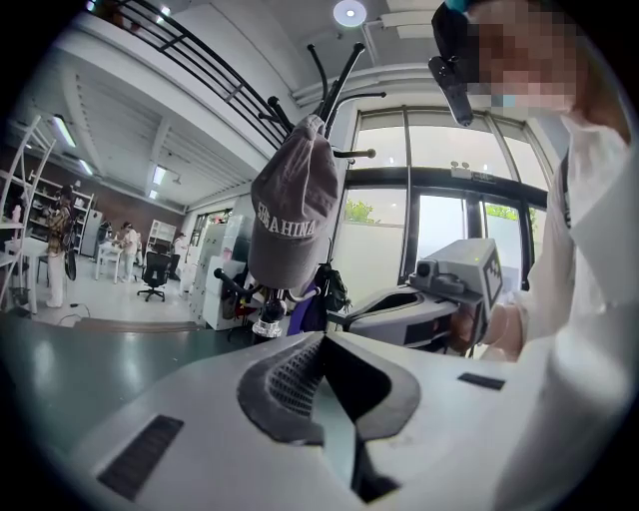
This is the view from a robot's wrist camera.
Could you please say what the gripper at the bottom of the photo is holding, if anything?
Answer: The gripper doesn't appear to be holding anything.
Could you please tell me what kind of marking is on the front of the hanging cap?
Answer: Pale capital lettering
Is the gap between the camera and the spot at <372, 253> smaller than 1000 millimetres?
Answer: No.
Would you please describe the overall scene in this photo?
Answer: This is a wide fisheye view of a bright, high-ceilinged indoor space with a railed upper level and large windows. A greyish cap hangs on a dark rack in the middle, with a person in white close by on the right and another gripper-like device near them. In the background on the left, several people are standing around an area with shelves, white furniture and a black office chair.
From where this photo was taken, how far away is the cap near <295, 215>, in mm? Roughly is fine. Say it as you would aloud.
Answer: One hundred sixty-eight millimetres.
